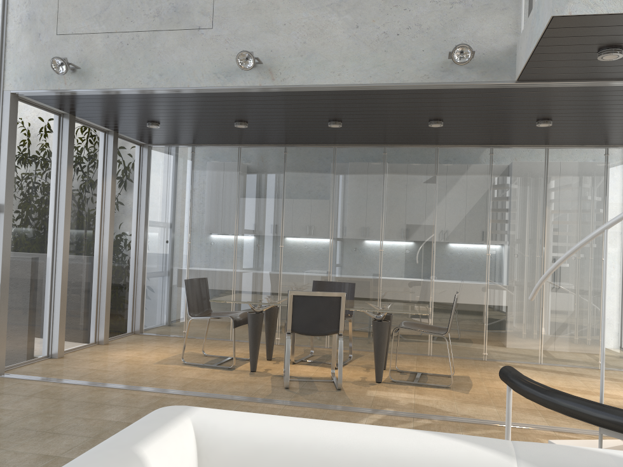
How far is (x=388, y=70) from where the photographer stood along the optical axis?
4.64 metres

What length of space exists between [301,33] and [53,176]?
324cm

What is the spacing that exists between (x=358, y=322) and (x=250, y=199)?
2213 mm

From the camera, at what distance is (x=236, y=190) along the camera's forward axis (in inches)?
306

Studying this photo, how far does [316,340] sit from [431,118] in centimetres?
332

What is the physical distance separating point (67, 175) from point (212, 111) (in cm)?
183

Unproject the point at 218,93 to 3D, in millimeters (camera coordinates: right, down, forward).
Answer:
(-848, -1273, 5129)

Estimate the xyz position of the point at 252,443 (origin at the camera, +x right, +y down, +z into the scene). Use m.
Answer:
(-0.20, 0.71, 1.91)

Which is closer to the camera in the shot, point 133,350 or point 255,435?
point 255,435

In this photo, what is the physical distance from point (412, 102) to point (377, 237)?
8.16ft

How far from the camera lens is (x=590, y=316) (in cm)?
682

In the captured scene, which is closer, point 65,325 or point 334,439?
point 334,439

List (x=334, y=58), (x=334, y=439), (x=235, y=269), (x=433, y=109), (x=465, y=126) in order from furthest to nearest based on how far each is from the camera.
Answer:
(x=235, y=269) → (x=465, y=126) → (x=433, y=109) → (x=334, y=58) → (x=334, y=439)

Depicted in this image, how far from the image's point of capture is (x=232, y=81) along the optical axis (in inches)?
193

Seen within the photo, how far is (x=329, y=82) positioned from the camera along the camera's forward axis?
473cm

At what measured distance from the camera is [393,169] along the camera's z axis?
732 cm

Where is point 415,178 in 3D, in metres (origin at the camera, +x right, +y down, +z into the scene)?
(1.34, -0.71, 7.29)

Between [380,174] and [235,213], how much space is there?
6.73ft

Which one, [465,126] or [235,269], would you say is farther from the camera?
[235,269]

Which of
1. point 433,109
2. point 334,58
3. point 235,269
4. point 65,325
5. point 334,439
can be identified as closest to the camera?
point 334,439

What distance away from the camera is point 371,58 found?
4666 mm

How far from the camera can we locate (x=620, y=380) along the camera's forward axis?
20.5ft

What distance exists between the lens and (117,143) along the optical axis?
7214mm
